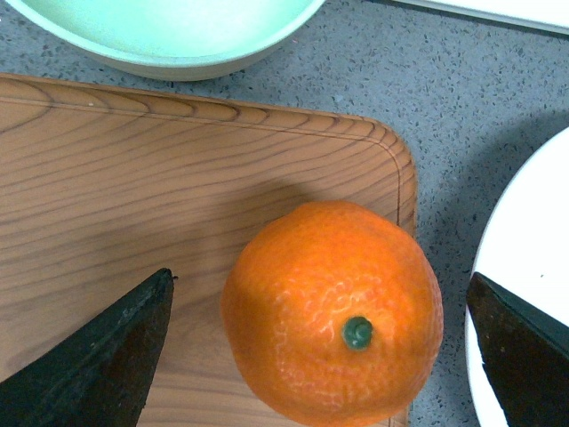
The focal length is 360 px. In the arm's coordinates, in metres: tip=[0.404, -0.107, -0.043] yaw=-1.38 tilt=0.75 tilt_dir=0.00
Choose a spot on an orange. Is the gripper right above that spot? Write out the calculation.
Orange: at (332, 309)
Where the gripper would land: (319, 283)
Error right in the picture ≈ 0.002 m
Error up in the picture ≈ -0.006 m
Picture right, in the arm's axes = (cos(yaw), sin(yaw)) = (cos(-1.38), sin(-1.38)) = (0.190, -0.982)
Picture up, in the arm's axes = (-sin(yaw), cos(yaw)) = (0.982, 0.190)
Move = error right · picture right + error up · picture up = 0.002 · (0.190, -0.982) + (-0.006) · (0.982, 0.190) = (-0.006, -0.003) m
Target = tip + move = (0.404, -0.107) + (-0.006, -0.003) = (0.398, -0.110) m
Distance to move = √((-0.006)² + (-0.003)²) = 0.007 m
Lined up (within 0.02 m)? 0.007 < 0.02, so yes
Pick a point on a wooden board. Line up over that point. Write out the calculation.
Wooden board: at (125, 184)
Where the gripper would land: (319, 283)
Error right in the picture ≈ -0.069 m
Error up in the picture ≈ 0.042 m
Picture right, in the arm's axes = (cos(yaw), sin(yaw)) = (cos(-1.38), sin(-1.38)) = (0.190, -0.982)
Picture up, in the arm's axes = (-sin(yaw), cos(yaw)) = (0.982, 0.190)
Move = error right · picture right + error up · picture up = -0.069 · (0.190, -0.982) + 0.042 · (0.982, 0.190) = (0.028, 0.076) m
Target = tip + move = (0.404, -0.107) + (0.028, 0.076) = (0.432, -0.031) m
Distance to move = √(0.028² + 0.076²) = 0.081 m
Lined up already (within 0.02 m)? 0.081 ≥ 0.02, so no
